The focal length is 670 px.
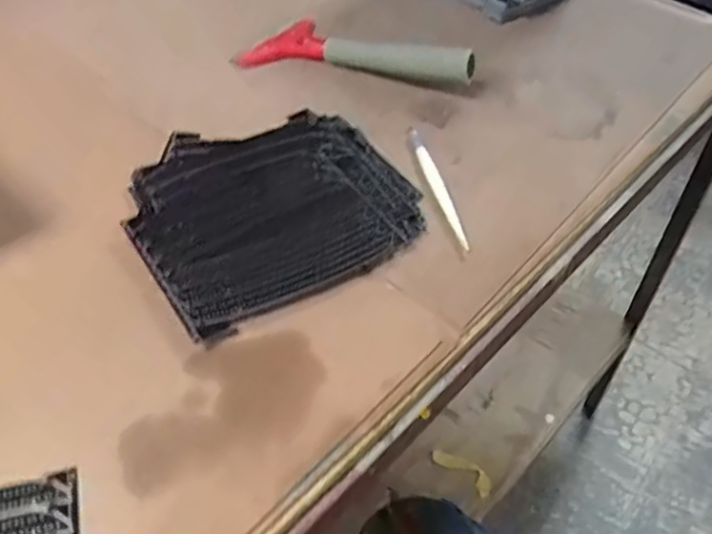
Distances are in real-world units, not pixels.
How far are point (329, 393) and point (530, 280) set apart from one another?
0.543 feet

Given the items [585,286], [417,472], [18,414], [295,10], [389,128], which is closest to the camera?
[18,414]

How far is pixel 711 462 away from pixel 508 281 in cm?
89.2

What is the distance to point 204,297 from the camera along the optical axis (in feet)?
1.394

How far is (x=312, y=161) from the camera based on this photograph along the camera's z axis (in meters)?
0.516

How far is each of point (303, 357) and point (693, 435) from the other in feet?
3.251

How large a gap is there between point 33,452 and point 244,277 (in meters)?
0.153

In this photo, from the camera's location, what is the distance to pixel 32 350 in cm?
41.3

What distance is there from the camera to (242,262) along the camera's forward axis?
1.469ft

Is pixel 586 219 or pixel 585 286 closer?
pixel 586 219

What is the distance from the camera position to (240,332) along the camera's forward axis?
417 mm

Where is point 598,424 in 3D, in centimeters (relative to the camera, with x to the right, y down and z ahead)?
(43.0, 28.0, 117.3)

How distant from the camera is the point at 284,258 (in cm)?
45.5

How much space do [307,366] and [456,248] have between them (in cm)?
13.9

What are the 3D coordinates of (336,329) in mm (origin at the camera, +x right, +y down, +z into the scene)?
(-12, 39, 422)

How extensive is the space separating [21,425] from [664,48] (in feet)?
2.305

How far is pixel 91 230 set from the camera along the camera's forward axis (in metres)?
0.474

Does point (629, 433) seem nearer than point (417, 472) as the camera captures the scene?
No

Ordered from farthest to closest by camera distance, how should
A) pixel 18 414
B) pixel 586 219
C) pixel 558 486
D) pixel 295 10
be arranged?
1. pixel 558 486
2. pixel 295 10
3. pixel 586 219
4. pixel 18 414

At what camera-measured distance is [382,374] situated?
1.310ft

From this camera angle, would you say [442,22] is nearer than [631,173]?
No

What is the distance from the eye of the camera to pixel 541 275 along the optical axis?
0.466 meters

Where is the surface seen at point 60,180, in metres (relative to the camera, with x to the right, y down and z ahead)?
(-0.217, -0.063, 0.507)
